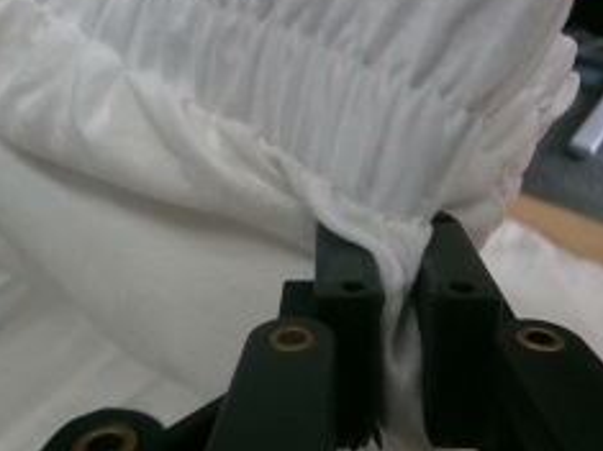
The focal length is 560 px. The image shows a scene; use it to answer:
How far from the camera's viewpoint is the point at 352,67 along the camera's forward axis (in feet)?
0.31

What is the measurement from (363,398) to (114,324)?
73 mm

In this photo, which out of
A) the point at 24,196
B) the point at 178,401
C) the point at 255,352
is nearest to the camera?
the point at 255,352

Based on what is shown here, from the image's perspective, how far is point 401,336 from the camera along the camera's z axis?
85 millimetres

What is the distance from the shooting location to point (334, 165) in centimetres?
9.8

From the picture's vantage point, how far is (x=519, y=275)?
1.097 ft

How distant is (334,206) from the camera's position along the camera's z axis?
96mm

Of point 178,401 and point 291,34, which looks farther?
point 178,401

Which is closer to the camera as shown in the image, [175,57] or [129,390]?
[175,57]

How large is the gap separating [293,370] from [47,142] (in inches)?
3.43

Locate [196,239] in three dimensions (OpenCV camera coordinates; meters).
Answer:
(-0.022, 0.003, 0.118)

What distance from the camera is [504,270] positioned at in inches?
13.23

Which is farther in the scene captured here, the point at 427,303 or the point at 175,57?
the point at 175,57

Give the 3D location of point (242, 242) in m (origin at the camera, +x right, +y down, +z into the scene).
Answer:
(-0.012, 0.003, 0.114)

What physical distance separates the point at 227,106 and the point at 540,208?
13.52 inches

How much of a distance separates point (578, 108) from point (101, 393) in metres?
1.70

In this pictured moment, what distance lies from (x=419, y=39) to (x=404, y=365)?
5.2 cm

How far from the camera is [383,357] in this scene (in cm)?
8.3

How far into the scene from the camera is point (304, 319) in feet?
0.25

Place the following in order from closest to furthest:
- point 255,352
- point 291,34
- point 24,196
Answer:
point 255,352, point 291,34, point 24,196

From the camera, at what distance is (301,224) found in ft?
0.34

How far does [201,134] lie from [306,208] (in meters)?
0.03

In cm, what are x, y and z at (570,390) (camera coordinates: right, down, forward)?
(3.0, 1.8, 6.0)
